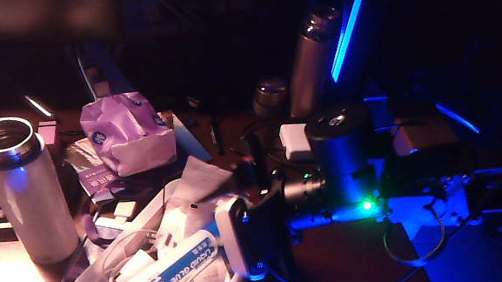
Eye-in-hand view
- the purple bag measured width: 122 millimetres
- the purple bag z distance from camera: 596 millimetres
